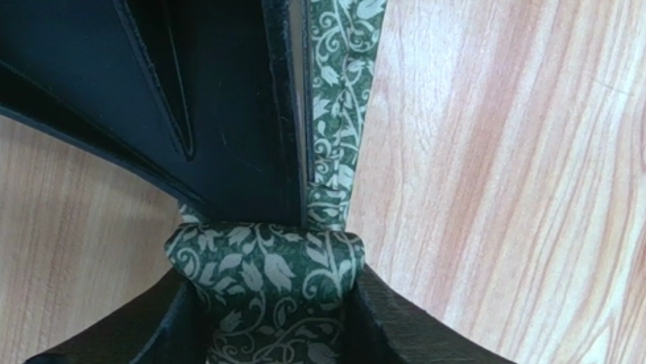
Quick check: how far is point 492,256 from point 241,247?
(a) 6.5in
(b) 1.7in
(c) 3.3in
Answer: c
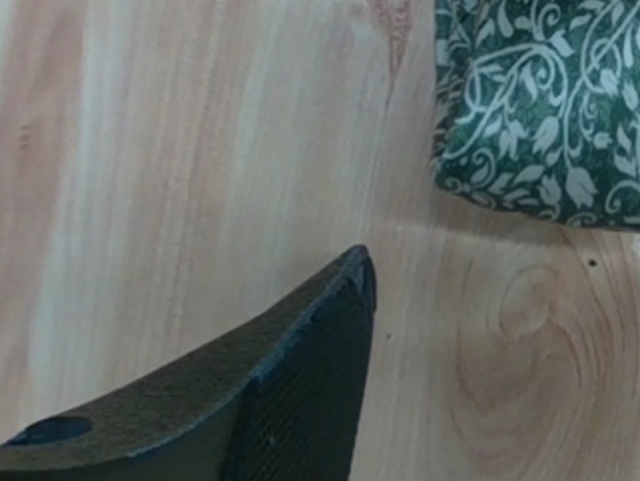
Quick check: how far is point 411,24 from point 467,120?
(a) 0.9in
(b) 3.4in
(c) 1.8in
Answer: c
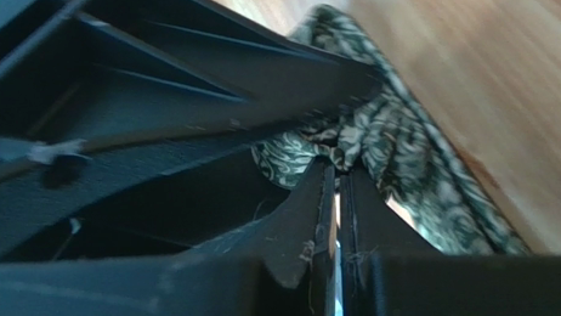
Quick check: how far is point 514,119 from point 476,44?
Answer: 0.6in
